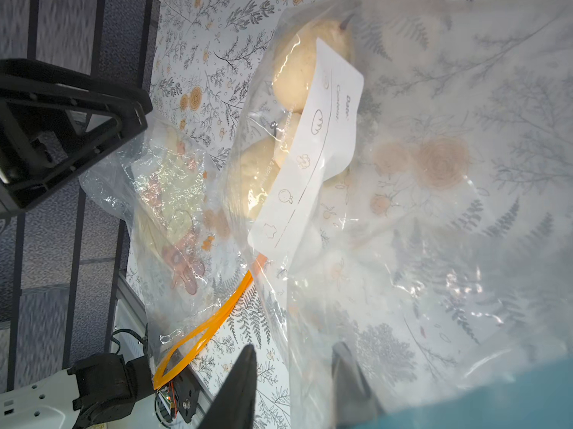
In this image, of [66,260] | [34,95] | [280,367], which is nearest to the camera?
[34,95]

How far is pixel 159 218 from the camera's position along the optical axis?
0.519 m

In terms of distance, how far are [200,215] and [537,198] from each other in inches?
16.04

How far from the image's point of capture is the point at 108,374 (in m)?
0.405

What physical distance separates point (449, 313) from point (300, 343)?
0.158m

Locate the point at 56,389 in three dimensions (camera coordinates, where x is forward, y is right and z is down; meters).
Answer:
(0.360, -0.316, 0.224)

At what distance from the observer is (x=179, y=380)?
449mm

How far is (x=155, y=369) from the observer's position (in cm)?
44.4

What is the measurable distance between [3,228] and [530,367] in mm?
781

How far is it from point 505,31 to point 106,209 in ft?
2.345

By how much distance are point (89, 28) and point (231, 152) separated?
17.04 inches

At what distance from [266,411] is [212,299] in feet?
0.525

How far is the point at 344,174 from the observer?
261mm

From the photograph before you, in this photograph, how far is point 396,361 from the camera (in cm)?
22.5

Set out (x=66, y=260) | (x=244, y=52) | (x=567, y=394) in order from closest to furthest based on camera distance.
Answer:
1. (x=567, y=394)
2. (x=244, y=52)
3. (x=66, y=260)

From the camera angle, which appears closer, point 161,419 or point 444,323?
point 444,323

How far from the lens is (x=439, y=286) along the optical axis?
0.205 meters

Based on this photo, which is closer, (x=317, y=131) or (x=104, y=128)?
(x=104, y=128)

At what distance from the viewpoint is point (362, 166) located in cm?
24.8

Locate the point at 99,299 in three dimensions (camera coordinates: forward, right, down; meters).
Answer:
(0.668, -0.478, 0.203)

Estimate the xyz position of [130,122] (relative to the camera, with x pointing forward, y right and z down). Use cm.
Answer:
(16.5, -9.9, -5.5)

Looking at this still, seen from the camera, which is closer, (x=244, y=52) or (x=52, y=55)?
(x=244, y=52)

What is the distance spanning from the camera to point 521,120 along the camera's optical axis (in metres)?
0.174
